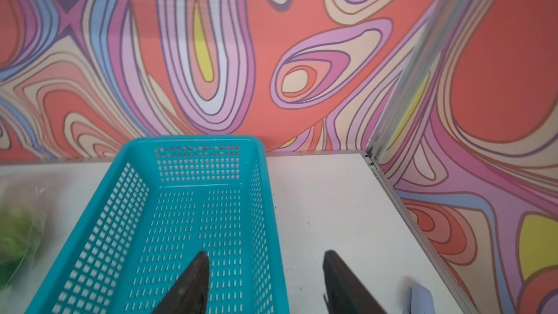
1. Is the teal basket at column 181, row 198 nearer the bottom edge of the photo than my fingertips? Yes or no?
No
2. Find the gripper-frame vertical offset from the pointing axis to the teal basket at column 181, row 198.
201 mm down
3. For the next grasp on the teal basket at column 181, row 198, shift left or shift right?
Left!
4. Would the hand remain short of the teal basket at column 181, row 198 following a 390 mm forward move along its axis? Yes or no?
no
